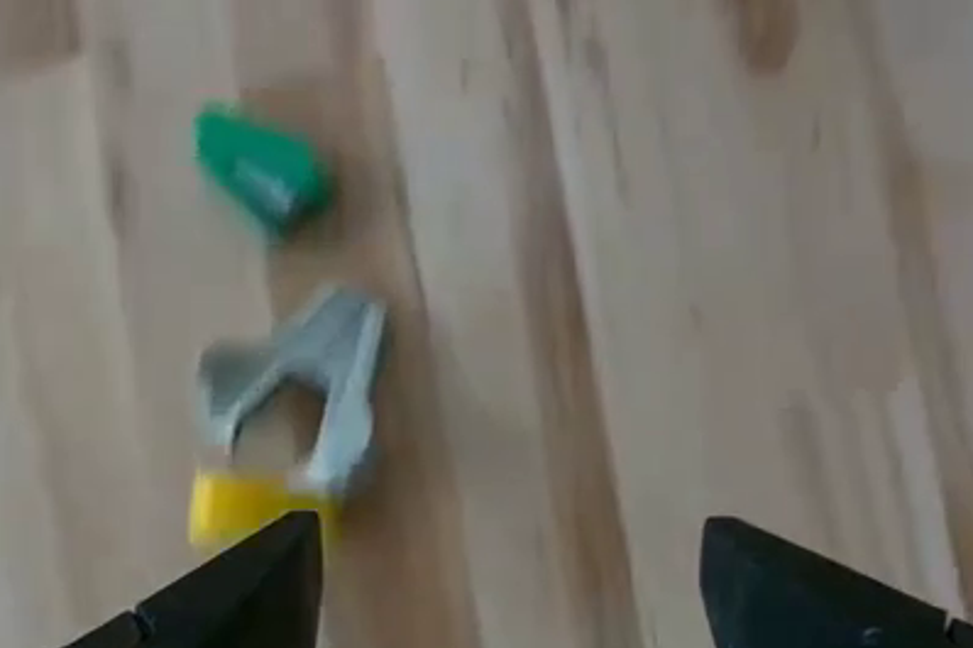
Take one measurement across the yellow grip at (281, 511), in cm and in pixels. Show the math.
Physical size ≈ 3.7 cm
Edges: (191, 511), (336, 511)
Size in the image = 336 − 191 = 145 px
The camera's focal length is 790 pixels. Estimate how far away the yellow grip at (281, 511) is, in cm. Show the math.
Distance from the camera = focal length × physical size ÷ size in the image = 790 × 3.7 ÷ 145 = 20.2 cm
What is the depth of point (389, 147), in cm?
22.8
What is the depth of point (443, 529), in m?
0.222
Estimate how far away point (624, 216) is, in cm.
22.4
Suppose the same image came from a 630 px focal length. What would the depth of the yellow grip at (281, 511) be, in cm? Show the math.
Distance from the camera = focal length × physical size ÷ size in the image = 630 × 3.7 ÷ 145 = 16.1 cm
